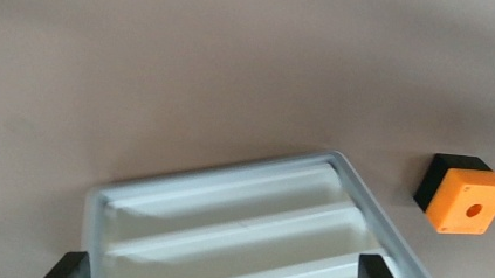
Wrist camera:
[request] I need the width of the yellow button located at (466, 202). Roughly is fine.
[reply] 8 centimeters
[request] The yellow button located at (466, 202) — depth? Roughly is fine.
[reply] 54 centimeters
